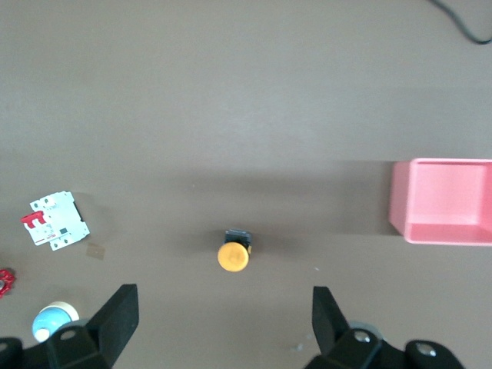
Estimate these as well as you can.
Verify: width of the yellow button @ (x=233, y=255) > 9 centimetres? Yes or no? No
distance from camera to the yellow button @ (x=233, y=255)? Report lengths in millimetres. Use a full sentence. Measured from the camera, the yellow button @ (x=233, y=255) is 385 millimetres away.
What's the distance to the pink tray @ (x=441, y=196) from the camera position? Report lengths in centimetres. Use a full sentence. Looking through the camera, the pink tray @ (x=441, y=196) is about 43.5 centimetres away.
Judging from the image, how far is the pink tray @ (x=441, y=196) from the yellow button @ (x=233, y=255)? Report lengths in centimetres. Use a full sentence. The vector from the pink tray @ (x=441, y=196) to the yellow button @ (x=233, y=255) has a length of 31.8 centimetres.
